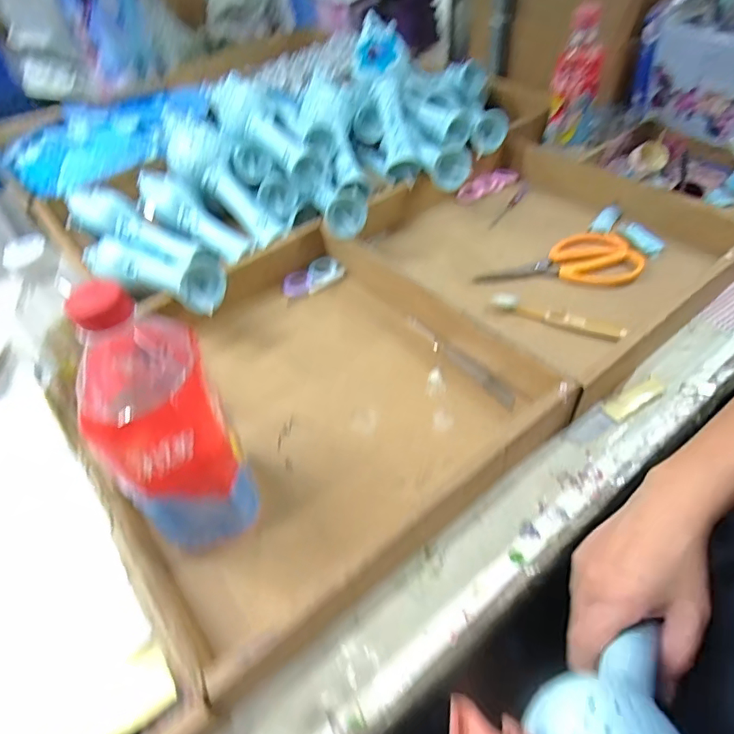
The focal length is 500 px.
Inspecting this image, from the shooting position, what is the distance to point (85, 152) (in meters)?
0.81

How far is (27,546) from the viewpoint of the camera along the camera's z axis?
387mm

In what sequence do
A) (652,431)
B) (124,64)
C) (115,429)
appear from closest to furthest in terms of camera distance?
(115,429)
(652,431)
(124,64)

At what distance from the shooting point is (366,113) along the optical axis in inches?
28.35

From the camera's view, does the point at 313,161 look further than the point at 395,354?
Yes

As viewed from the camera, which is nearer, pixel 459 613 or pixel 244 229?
pixel 459 613

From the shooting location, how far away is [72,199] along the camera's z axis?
26.76 inches

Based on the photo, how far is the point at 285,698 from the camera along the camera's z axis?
1.065 feet

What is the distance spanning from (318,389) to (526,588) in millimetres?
258

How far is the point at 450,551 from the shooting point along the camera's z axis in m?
0.38

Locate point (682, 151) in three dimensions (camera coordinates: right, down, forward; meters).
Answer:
(0.463, -0.316, 0.734)

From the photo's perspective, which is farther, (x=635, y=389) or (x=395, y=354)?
(x=395, y=354)

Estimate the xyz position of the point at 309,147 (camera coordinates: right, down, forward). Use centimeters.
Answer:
(-7.2, -27.7, 63.3)

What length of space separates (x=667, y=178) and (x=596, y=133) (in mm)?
140

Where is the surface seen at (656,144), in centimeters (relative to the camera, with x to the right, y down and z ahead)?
(40.4, -31.1, 70.1)

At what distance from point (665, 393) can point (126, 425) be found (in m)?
0.45

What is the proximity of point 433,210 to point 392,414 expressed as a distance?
0.34 metres

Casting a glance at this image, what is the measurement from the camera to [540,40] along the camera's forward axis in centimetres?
84.8

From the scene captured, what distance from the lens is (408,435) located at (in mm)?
456

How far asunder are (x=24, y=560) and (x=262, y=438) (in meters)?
0.20

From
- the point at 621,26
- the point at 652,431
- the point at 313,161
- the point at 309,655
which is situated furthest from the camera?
the point at 621,26

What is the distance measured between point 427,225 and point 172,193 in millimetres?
338

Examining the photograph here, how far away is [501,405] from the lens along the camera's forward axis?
1.539 ft
